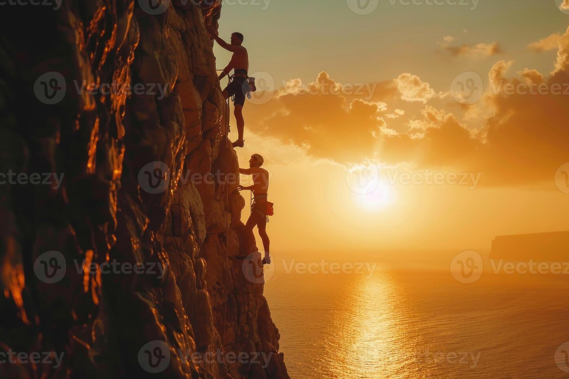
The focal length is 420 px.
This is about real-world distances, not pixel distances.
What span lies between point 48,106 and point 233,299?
44.7 ft

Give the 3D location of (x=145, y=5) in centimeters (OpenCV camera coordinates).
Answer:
(-271, -360, 815)

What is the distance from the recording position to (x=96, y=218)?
602 centimetres

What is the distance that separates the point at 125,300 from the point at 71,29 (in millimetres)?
4122

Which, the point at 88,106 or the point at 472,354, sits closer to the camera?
the point at 88,106

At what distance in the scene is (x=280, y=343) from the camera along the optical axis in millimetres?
67040

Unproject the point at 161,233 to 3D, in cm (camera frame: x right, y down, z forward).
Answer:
(-281, 101, 954)

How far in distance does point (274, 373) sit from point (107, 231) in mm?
15206

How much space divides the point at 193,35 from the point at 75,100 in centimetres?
829

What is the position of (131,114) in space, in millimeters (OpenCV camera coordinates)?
(-2792, -1368, 7600)

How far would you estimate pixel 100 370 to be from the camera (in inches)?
234

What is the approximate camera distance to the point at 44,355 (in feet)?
16.7

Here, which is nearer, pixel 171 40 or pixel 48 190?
pixel 48 190

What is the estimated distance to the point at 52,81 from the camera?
5.18 meters

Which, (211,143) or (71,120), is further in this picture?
(211,143)

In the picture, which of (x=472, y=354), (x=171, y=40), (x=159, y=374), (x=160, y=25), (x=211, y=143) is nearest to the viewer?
(x=159, y=374)

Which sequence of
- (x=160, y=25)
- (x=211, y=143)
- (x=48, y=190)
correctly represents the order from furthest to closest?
(x=211, y=143)
(x=160, y=25)
(x=48, y=190)

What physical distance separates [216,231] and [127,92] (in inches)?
351

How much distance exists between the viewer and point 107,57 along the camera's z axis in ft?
21.6

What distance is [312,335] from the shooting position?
73.9 meters

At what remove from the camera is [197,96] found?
1198cm

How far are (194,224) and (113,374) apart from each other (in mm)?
6103

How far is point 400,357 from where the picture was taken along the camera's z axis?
65.0 m
